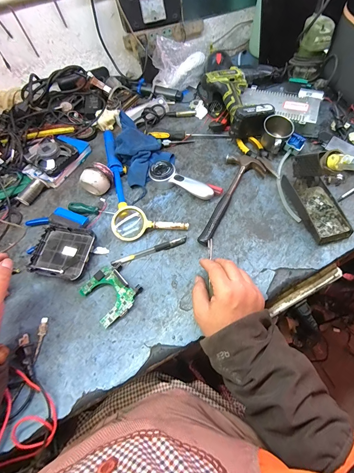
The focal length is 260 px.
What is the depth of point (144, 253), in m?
0.493
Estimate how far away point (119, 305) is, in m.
0.436
